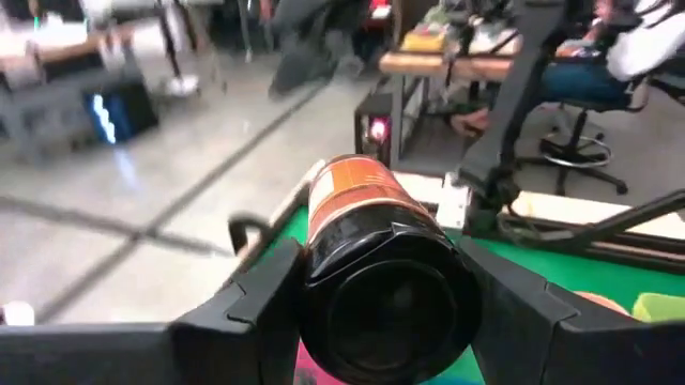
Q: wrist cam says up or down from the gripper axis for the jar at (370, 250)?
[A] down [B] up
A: [B]
